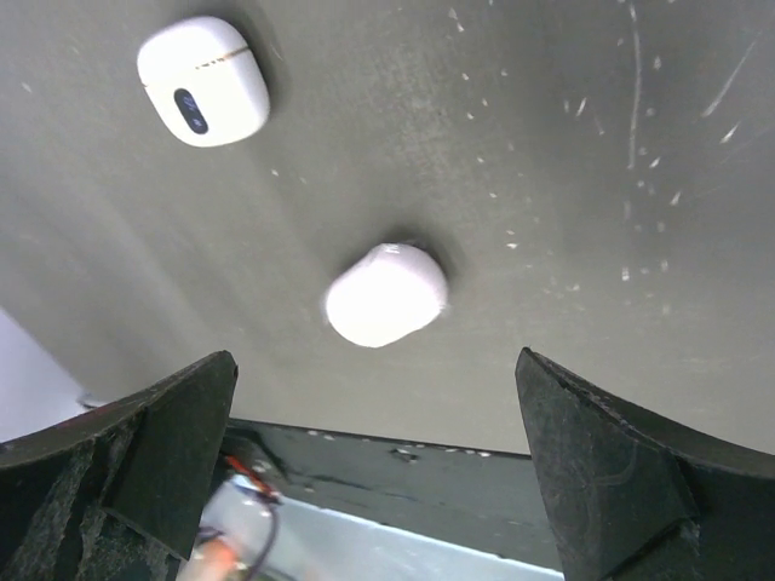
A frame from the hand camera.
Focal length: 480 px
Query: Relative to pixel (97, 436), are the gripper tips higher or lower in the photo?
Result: higher
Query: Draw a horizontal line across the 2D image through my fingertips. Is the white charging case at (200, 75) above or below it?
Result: above
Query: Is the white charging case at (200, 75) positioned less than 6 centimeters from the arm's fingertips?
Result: nope
